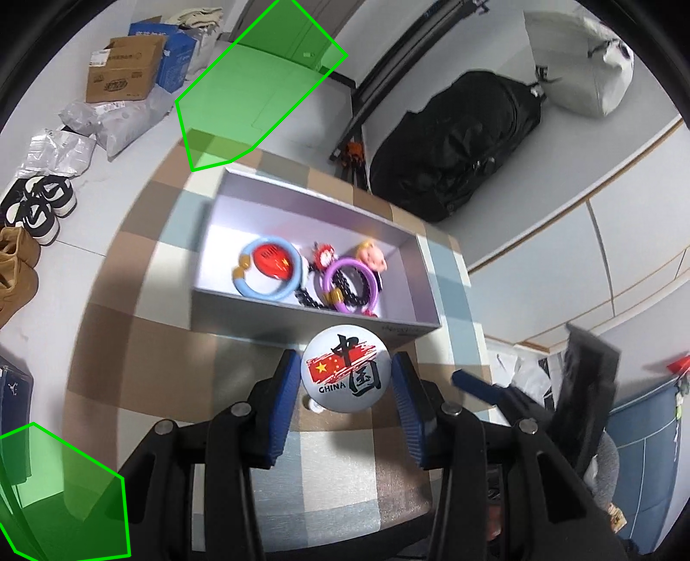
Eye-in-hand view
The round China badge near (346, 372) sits 11.4 cm from the camera.
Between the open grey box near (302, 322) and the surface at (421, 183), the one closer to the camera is the open grey box near (302, 322).
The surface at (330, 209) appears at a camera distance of 20.6 cm.
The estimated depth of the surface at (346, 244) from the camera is 24.7 cm.
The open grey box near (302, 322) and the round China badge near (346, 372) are 5.5 cm apart.
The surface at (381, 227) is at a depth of 23.2 cm.
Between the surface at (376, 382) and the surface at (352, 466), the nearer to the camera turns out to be the surface at (376, 382).
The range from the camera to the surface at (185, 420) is 13.1 cm.
